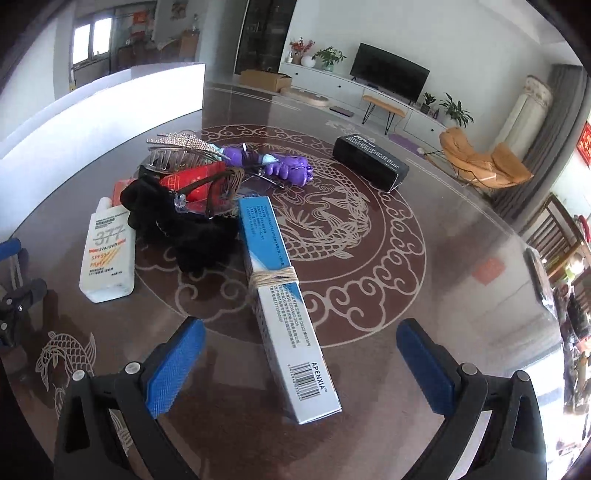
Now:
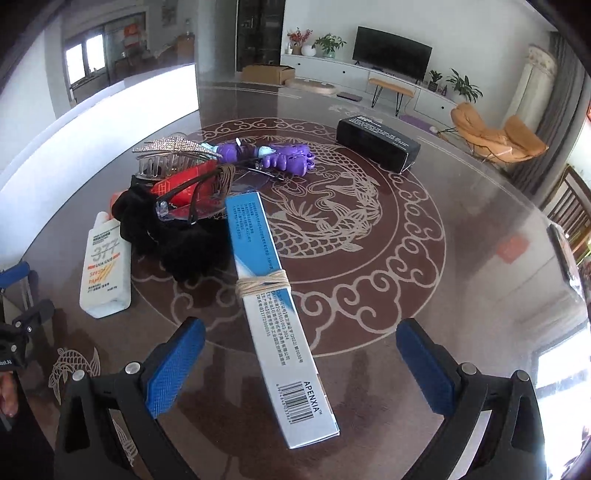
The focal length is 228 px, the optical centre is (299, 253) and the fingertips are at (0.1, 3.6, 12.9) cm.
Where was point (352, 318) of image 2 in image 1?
[343, 316]
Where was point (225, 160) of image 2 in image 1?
[231, 163]
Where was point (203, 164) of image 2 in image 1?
[212, 164]
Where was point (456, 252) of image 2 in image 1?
[436, 269]
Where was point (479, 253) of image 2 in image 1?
[456, 272]
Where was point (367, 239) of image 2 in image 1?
[357, 248]
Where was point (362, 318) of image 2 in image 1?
[351, 317]
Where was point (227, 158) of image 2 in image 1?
[233, 161]
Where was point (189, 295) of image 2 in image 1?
[193, 287]
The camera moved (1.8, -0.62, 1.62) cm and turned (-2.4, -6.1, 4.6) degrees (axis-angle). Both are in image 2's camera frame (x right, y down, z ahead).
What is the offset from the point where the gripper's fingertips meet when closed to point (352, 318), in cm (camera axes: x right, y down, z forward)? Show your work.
Same point in image 1: (343, 316)
Lens distortion: small
Corrected for the turn = (343, 316) rotated by (2.4, 6.1, -4.6) degrees = (373, 303)
Shift in x = 373 - 352 = 21 px
Pixels from centre = 373 - 299 = 74 px
Depth = (focal length * move right - pixels from centre * move ahead) / shift = (228 * 1.8 - 74 * 1.62) / 21 = (410.4 - 119.88) / 21 = 290.52 / 21 = 13.8 cm
Right of the camera: about 3.4 cm
Down from the camera: about 4.1 cm
From the fingertips = (right, down, depth) - fingertips = (3.4, 4.1, 13.8) - (0.1, 3.6, 12.9) = (3.3, 0.5, 0.9) cm
Between the fingers? maybe
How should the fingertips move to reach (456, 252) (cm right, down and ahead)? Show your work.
Same point in image 1: (436, 269)
Lens distortion: too large to triangulate
Depth by eye: about 18.7 cm
Right of the camera: about 15.6 cm
Down from the camera: about -0.1 cm
From the fingertips = (right, down, depth) - fingertips = (15.6, -0.1, 18.7) - (0.1, 3.6, 12.9) = (15.5, -3.7, 5.8) cm
Between the fingers? no
